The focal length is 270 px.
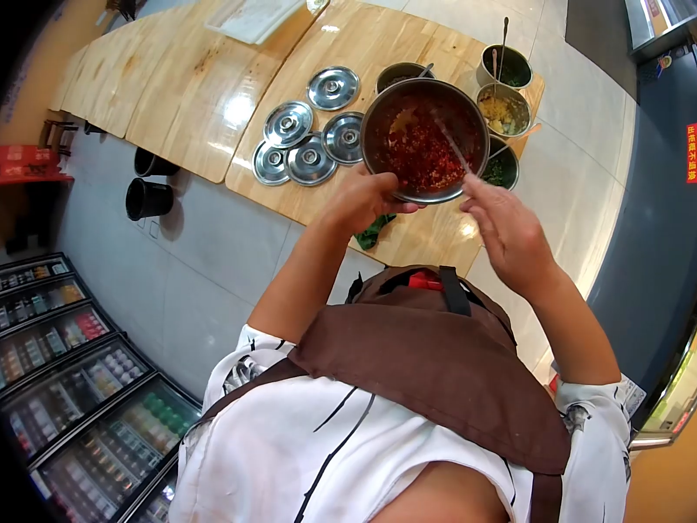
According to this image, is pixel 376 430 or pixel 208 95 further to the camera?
pixel 208 95

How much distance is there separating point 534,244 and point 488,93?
0.59m

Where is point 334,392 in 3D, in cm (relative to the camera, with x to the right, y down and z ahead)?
(-1.2, 8.9, 17.0)

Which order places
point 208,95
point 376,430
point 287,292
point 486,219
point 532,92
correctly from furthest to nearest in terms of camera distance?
point 208,95, point 532,92, point 287,292, point 486,219, point 376,430

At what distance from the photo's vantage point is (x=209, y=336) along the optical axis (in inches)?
48.83

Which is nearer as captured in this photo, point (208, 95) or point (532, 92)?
point (532, 92)

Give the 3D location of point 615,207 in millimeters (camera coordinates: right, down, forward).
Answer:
(1718, -365, 1075)

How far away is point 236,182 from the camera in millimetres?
771

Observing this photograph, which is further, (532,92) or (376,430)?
(532,92)

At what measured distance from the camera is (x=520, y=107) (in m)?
0.53

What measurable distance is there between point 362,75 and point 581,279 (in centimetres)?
156.6

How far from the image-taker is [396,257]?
2.336 feet

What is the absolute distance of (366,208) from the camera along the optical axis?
1.005 feet

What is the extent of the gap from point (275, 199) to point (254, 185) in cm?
8.6

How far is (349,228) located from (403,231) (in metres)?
0.41

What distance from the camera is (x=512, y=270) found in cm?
21.2

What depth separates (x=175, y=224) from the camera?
1.42 metres

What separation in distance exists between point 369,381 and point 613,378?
12.03 inches

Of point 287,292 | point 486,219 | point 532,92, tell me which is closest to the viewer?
point 486,219

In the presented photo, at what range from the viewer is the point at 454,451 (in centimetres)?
11.9

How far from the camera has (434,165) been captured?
368 millimetres

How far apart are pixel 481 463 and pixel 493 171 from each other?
691mm

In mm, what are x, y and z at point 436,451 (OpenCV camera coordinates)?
(48, 112, 123)
